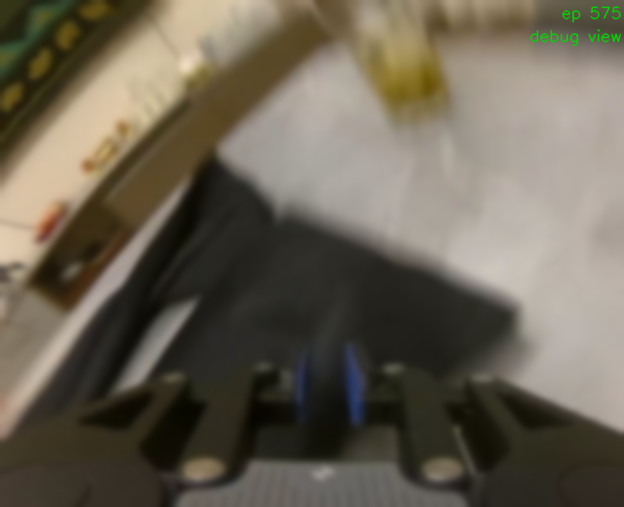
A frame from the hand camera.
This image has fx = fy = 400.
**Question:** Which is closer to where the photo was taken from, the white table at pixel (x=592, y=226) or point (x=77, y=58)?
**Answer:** The white table at pixel (x=592, y=226)

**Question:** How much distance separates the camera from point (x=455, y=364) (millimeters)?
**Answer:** Approximately 167 millimeters

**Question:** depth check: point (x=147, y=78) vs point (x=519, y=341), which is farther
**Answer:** Point (x=147, y=78)

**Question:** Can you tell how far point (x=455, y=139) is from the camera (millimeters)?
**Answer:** Approximately 281 millimeters

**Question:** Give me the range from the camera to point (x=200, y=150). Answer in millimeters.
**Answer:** Approximately 1443 millimeters

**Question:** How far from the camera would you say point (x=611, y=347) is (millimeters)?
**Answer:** Approximately 127 millimeters

